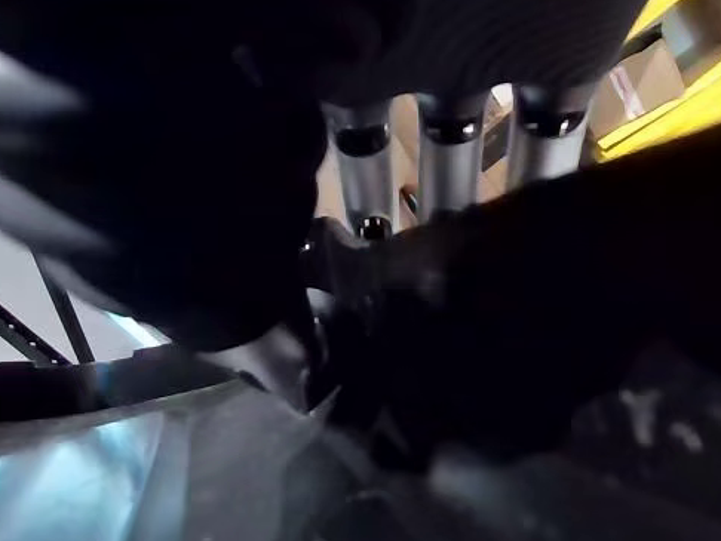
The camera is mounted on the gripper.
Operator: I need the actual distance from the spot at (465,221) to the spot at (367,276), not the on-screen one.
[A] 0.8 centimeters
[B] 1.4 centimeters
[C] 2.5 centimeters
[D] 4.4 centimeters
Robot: C
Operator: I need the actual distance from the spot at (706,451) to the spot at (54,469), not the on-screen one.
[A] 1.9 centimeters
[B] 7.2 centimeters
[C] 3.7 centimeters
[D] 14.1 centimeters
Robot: D
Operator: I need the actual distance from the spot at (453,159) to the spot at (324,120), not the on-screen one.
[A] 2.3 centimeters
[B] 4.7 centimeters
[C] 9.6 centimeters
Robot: B
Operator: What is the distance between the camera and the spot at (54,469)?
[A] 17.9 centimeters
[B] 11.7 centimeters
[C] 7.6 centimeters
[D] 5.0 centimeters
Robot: B
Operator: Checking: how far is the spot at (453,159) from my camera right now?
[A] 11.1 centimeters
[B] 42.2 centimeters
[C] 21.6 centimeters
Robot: A
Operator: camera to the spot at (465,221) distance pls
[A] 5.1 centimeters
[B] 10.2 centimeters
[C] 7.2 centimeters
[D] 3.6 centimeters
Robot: B
